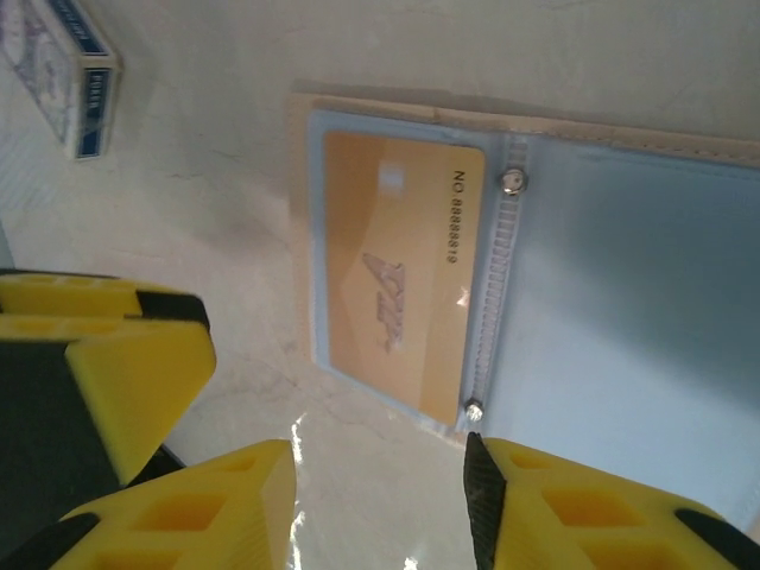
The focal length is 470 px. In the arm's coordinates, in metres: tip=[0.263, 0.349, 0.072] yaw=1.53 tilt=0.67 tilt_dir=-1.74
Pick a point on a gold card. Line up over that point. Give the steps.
Gold card: at (401, 198)
Spot straight below the gripper: (495, 357)
Gap right in the image ≈ -0.032 m
Gap up in the image ≈ 0.041 m
Image right, in the arm's axes = (cos(yaw), sin(yaw)) = (cos(1.53), sin(1.53)) = (0.041, 0.999)
Image up, in the arm's axes = (-sin(yaw), cos(yaw)) = (-0.999, 0.041)
Move = gap right * image right + gap up * image up = -0.032 * (0.041, 0.999) + 0.041 * (-0.999, 0.041) = (-0.042, -0.030) m
Goal = tip + move = (0.263, 0.349) + (-0.042, -0.030) = (0.221, 0.319) m
Distance to move = sqrt((-0.042)^2 + (-0.030)^2) = 0.052 m
Already lined up (within 0.02 m)? 0.052 >= 0.02, so no
